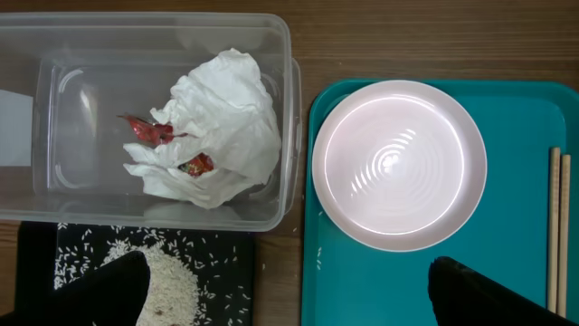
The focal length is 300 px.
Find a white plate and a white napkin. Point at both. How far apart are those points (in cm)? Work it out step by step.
White plate: pixel (399, 159), depth ≈ 33.2 cm
White napkin: pixel (218, 110), depth ≈ 32.4 cm
Difference across the image ≈ 21.0 cm
Depth difference = 33.2 - 32.4 = 0.8 cm
Total distance = √(difference across the image² + depth difference²) = √(21.0² + 0.8²) = 21.0 cm
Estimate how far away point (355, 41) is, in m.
0.344
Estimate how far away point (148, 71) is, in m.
0.355
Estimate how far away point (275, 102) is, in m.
0.335
